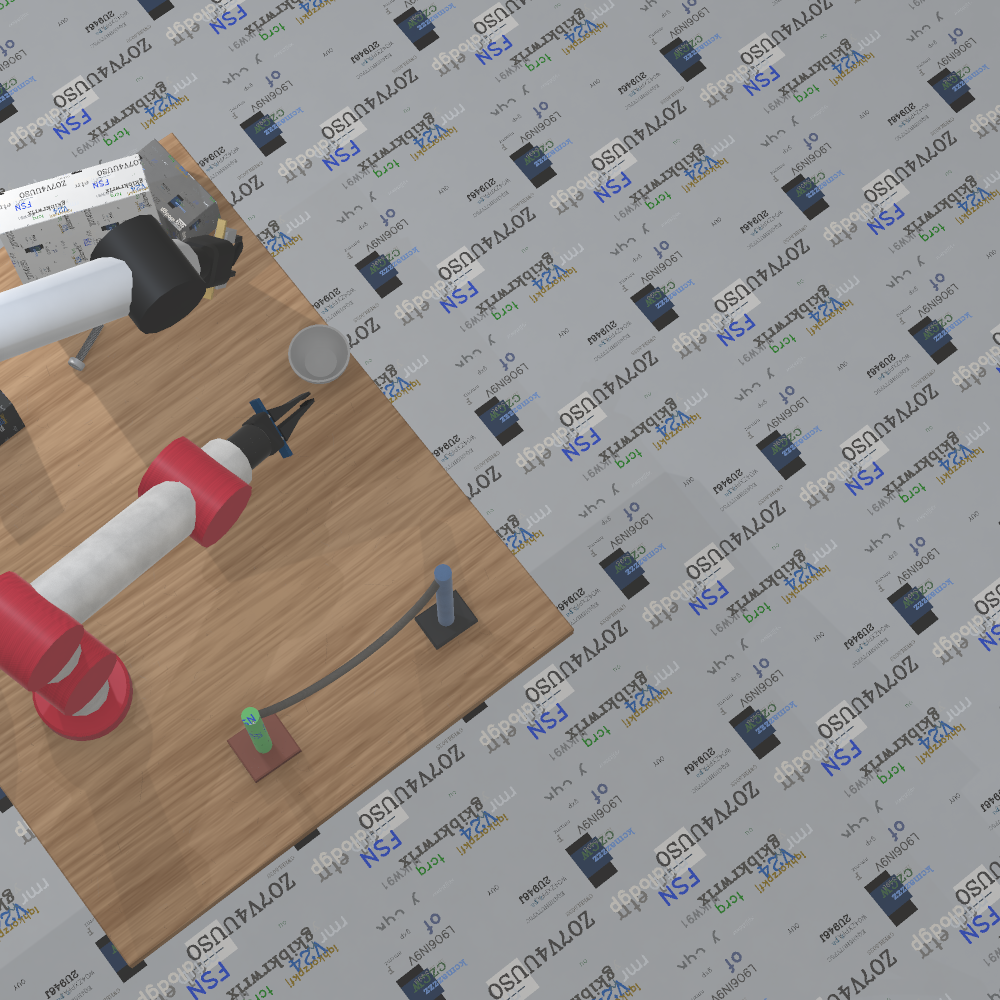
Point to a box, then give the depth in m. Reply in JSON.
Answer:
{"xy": [177, 195], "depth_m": 3.184}

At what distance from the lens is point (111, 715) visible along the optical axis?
3004mm

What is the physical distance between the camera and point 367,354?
4.187 m

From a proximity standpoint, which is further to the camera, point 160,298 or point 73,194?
point 73,194

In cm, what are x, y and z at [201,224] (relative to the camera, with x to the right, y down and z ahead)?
(-41.3, -38.2, 320.3)

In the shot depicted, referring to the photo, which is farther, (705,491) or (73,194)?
(705,491)

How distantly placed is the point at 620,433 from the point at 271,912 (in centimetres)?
104.2

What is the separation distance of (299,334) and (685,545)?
1.139 metres

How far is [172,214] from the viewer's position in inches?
125.01

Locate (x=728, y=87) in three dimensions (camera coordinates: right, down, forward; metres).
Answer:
(0.430, -0.776, 4.351)

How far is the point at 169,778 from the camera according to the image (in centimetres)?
301.5

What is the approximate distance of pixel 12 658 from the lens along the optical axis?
263.5 centimetres

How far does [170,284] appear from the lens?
2.663 meters

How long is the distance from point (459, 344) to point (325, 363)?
1.026 metres

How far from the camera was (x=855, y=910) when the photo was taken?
3.891 metres

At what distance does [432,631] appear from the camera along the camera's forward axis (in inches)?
120.51

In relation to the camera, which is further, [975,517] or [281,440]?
[975,517]

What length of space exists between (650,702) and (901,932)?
22.47 inches
